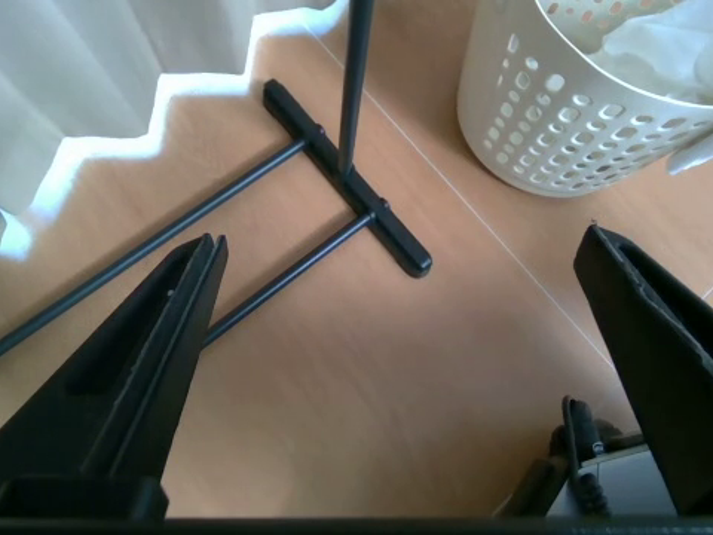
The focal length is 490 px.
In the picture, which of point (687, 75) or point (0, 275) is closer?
point (687, 75)

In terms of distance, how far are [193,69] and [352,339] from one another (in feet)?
1.633

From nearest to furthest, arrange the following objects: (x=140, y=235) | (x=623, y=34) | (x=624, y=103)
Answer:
1. (x=624, y=103)
2. (x=623, y=34)
3. (x=140, y=235)

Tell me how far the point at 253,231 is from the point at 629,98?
20.90 inches

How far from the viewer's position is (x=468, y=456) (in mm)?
693

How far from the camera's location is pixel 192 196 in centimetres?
77.5

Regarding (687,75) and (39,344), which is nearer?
(687,75)

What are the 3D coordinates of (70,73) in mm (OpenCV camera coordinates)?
(-355, -241, 607)

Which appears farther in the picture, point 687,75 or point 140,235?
point 140,235

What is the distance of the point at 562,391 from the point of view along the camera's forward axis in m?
0.726

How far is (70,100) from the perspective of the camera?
0.659m

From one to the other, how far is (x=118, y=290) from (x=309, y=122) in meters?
0.389

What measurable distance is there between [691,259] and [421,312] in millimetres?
475

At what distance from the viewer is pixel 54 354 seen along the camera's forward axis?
694 millimetres

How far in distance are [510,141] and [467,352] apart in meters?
0.317

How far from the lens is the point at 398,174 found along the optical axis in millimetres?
810

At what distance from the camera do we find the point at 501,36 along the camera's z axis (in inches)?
22.49

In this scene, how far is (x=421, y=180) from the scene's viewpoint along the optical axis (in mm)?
810

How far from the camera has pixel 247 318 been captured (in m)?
0.728

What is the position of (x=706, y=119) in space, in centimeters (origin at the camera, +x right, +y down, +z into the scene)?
(38.3, -16.2, 52.7)

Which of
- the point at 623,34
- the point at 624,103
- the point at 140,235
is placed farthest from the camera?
the point at 140,235

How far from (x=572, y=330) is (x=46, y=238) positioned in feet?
2.678

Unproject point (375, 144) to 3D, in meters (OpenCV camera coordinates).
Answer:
(0.030, -0.207, 0.822)
